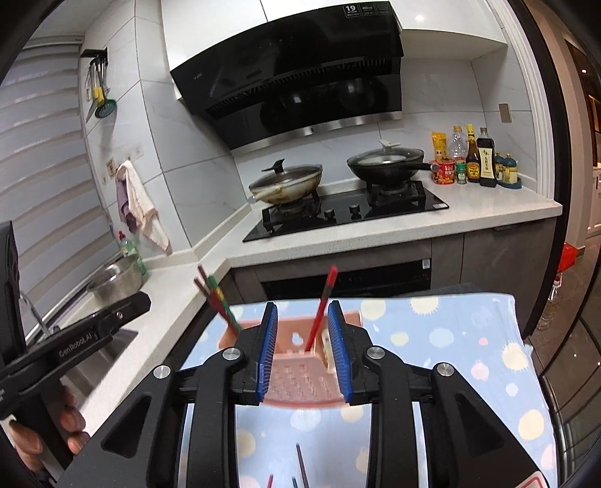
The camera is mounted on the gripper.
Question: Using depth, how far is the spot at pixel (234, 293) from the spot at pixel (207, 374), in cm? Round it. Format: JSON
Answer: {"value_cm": 78}

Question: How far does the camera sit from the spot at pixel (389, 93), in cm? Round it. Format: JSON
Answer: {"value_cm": 80}

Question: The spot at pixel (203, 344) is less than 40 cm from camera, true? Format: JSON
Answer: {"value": false}

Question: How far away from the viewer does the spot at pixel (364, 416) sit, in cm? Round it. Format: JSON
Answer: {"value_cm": 27}

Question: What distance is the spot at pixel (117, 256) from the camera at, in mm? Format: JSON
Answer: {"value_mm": 833}

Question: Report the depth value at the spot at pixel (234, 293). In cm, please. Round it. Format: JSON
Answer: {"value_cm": 81}

